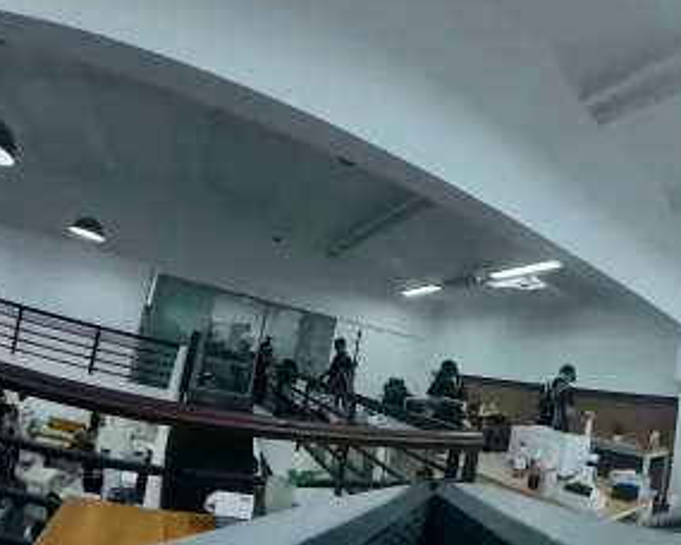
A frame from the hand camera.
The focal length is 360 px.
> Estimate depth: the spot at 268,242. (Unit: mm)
Approx. 6674 mm.
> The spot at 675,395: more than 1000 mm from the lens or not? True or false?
True.
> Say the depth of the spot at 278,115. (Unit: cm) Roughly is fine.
Approx. 148 cm.
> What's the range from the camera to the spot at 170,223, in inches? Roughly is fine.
Approx. 243 in.
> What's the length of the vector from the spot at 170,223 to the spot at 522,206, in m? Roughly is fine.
Approx. 5.85 m.
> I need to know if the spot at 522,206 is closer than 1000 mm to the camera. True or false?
False.
